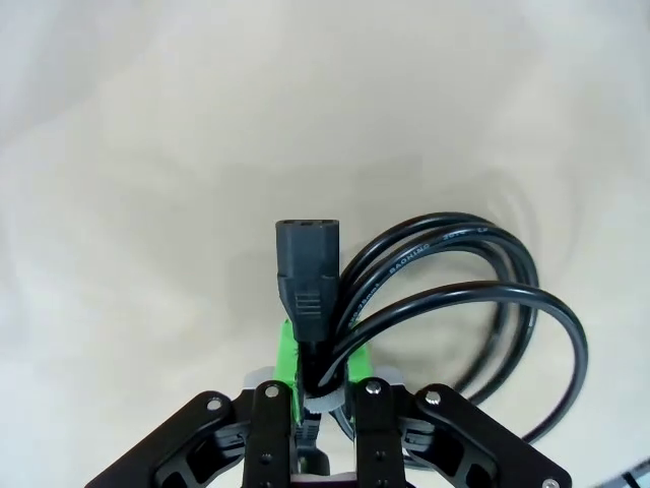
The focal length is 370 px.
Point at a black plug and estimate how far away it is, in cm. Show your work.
Position in the image: (305, 263)
Edge pixels: (307, 220), (310, 343)
Span in pixels = √((310 - 307)² + (343 - 220)²) = 123 px
Actual span ≈ 4.4 cm
Distance from the camera = focal length × actual span / span in pixels = 370 × 4.4 / 123 = 13.2 cm
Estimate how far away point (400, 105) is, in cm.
15.3
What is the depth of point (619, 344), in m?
0.214
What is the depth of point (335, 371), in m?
0.136
